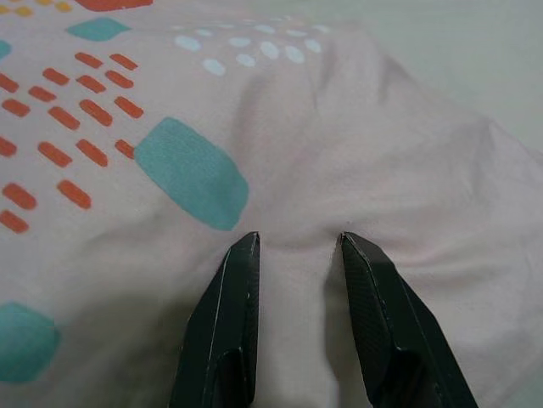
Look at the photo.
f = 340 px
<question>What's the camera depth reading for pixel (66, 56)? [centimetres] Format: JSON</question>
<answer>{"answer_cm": 9.9}</answer>
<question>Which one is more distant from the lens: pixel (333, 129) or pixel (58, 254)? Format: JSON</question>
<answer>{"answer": "pixel (333, 129)"}</answer>
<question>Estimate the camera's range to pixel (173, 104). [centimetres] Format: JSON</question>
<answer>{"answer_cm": 9.8}</answer>
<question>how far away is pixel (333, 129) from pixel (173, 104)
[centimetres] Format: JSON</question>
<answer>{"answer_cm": 5.7}</answer>
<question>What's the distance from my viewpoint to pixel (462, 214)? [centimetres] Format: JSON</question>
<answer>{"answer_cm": 12.2}</answer>
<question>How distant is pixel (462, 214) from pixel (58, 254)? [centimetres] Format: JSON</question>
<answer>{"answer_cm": 12.3}</answer>
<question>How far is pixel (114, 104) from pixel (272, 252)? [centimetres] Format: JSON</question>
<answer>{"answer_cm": 6.2}</answer>
